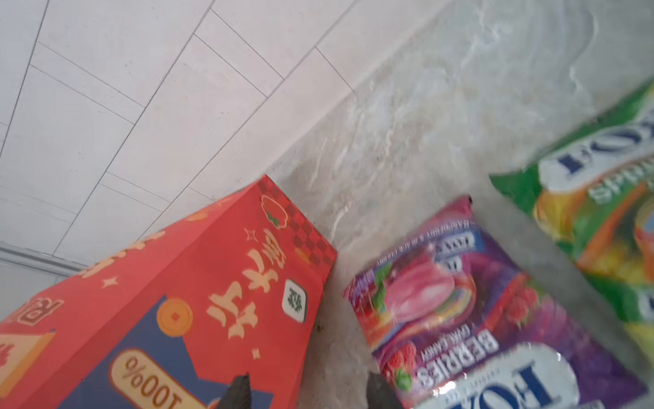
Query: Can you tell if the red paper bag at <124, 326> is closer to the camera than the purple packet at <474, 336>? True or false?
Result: True.
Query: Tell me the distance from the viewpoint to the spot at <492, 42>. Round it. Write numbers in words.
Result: Thirty centimetres.
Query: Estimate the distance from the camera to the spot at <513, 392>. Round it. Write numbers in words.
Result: Sixteen centimetres.
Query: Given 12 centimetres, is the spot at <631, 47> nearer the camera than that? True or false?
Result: False.
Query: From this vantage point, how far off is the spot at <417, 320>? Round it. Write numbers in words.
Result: Twenty centimetres.
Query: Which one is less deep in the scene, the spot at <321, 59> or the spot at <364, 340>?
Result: The spot at <364, 340>.
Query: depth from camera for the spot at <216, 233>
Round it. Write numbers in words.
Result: Twenty-two centimetres.
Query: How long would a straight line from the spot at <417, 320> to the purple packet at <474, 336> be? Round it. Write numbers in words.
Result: Three centimetres.
